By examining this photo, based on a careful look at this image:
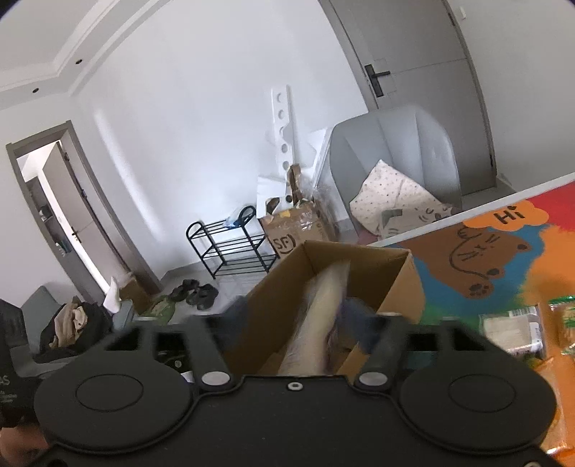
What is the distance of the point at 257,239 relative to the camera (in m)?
1.991

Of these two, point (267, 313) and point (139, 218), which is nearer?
point (267, 313)

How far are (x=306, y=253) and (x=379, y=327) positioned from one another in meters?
0.265

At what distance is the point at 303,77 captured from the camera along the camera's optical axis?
1531 millimetres

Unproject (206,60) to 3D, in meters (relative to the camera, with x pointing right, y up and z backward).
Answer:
(-0.632, 1.267, -1.546)

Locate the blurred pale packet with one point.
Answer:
(323, 309)

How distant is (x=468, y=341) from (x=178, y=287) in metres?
2.675

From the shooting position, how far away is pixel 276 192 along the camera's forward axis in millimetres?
1683

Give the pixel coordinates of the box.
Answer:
[395, 277]

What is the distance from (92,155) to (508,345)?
10.034 ft

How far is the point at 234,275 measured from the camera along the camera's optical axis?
2.143 meters

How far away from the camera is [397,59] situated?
1.366 metres

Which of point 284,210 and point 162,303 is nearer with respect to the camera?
point 284,210

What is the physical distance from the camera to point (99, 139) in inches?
76.85

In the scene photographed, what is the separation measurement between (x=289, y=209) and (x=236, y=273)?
80.2 centimetres

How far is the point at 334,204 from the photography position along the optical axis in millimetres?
1911

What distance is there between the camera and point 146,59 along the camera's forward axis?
5.122 ft

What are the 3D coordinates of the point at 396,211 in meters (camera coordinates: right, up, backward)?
(0.342, 0.086, -0.860)

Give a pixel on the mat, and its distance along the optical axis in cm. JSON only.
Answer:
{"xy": [478, 259], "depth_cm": 31.9}
